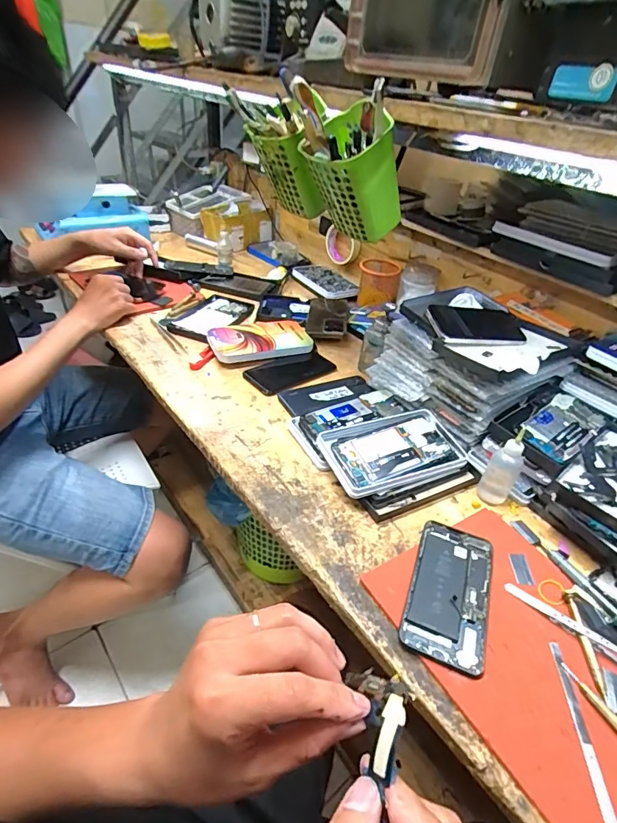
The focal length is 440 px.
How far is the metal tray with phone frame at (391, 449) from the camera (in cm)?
58.6
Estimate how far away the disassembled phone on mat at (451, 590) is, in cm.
45.6
